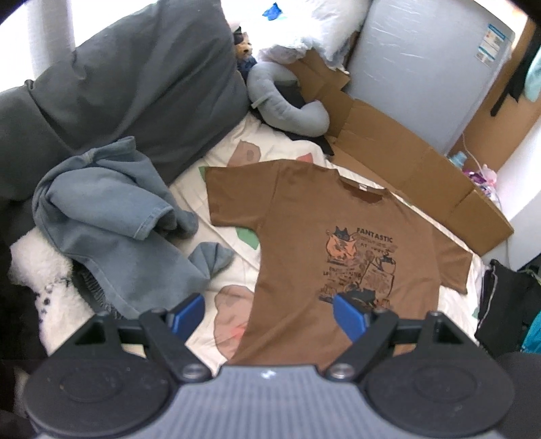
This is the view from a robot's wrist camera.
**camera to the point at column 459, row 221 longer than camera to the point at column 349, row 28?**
yes

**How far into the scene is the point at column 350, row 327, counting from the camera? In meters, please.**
0.103 meters

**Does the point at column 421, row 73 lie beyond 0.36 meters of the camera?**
yes

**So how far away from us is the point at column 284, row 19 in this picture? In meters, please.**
0.624 meters

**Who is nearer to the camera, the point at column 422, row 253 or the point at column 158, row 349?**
the point at column 158, row 349

